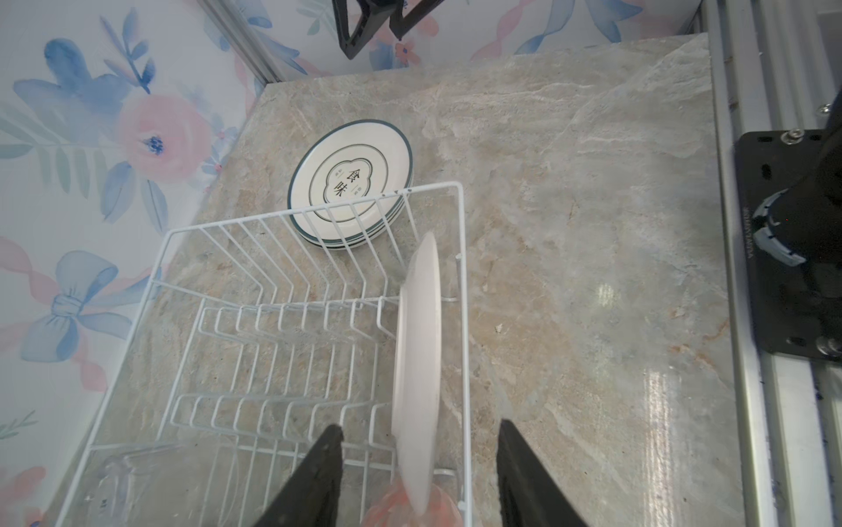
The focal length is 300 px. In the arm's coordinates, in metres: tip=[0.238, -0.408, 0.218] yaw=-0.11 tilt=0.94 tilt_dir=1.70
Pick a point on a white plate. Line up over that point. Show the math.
White plate: pixel (413, 392)
Where the gripper would land: (482, 424)
Offset right in the image ≈ -0.013 m
Offset up in the image ≈ 0.017 m
Image right, in the arm's axes = (cos(yaw), sin(yaw)) = (cos(-0.11), sin(-0.11)) = (0.994, -0.110)
Image up, in the arm's axes = (-sin(yaw), cos(yaw)) = (0.110, 0.994)
Move = offset right × image right + offset up × image up = -0.013 × (0.994, -0.110) + 0.017 × (0.110, 0.994) = (-0.011, 0.018) m
Target = tip + move = (0.238, -0.408) + (-0.011, 0.018) = (0.227, -0.390) m
Distance to move = √((-0.011)² + 0.018²) = 0.021 m
Lined up before moving (within 0.02 m)? 0.021 ≥ 0.02, so no
